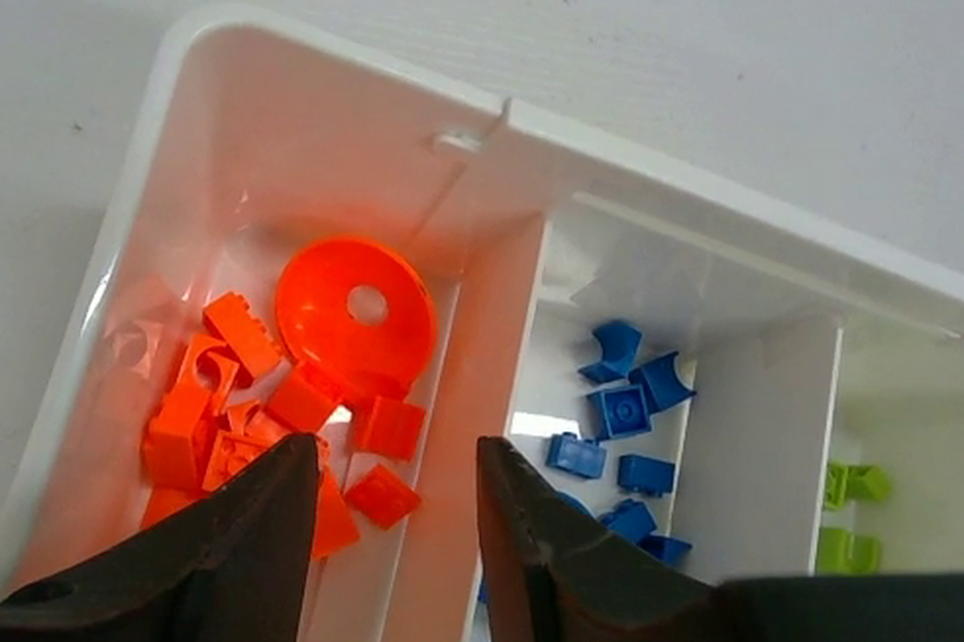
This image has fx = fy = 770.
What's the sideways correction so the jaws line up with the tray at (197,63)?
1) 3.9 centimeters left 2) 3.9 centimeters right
1)
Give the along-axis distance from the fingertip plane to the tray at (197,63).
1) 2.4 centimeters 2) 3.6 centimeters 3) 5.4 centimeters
3)
